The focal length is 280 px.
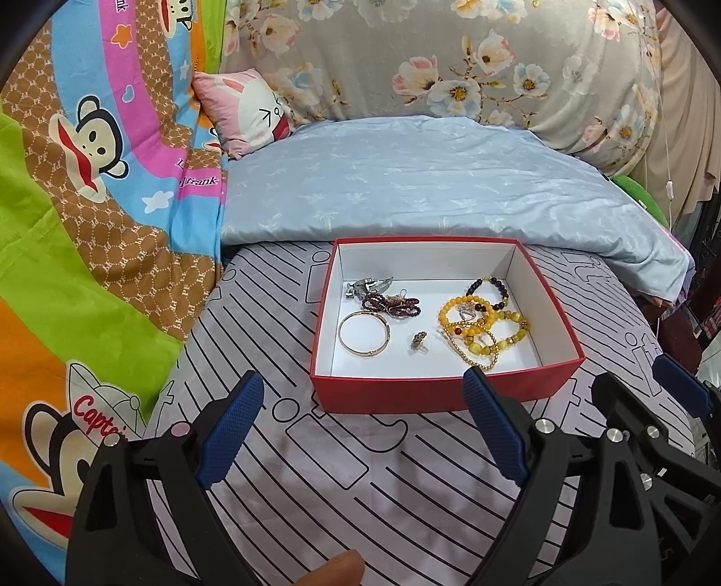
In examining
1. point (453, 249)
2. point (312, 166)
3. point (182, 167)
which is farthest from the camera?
point (312, 166)

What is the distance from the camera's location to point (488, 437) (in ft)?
0.272

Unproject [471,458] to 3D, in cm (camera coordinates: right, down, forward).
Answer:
(9.3, 14.0, 19.1)

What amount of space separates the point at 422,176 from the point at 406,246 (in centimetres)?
28.8

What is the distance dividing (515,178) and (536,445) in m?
0.666

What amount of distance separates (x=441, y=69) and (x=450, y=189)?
71.4 cm

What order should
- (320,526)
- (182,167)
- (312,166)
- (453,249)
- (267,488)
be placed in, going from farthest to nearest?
(312,166) → (182,167) → (453,249) → (267,488) → (320,526)

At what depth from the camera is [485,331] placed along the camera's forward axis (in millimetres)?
267

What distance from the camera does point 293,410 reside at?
0.766ft

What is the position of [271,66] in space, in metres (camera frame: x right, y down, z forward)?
(-0.347, -0.882, 0.770)

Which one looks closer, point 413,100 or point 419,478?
point 419,478

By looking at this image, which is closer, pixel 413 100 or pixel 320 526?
pixel 320 526

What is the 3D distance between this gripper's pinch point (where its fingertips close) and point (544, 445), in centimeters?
9.1

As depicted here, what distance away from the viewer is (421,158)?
62.9 centimetres

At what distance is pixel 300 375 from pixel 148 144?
0.570 metres

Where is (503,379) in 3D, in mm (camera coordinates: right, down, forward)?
(107, 64, 181)

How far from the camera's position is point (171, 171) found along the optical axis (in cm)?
42.6

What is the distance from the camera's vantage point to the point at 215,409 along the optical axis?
8.1 cm

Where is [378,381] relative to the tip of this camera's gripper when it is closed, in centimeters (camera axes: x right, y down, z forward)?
(1.3, 2.6, 5.3)

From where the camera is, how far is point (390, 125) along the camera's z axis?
89.5 cm

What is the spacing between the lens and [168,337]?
0.329 metres

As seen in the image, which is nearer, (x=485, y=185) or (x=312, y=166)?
(x=485, y=185)

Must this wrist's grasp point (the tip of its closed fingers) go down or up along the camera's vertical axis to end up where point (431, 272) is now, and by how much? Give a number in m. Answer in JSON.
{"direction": "up", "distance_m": 0.061}

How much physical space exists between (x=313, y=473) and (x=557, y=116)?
1348mm

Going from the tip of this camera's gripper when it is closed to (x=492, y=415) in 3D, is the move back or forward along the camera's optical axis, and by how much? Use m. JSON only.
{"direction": "back", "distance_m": 0.048}

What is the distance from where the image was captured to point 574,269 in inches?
13.85

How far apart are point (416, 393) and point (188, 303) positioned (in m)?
0.363
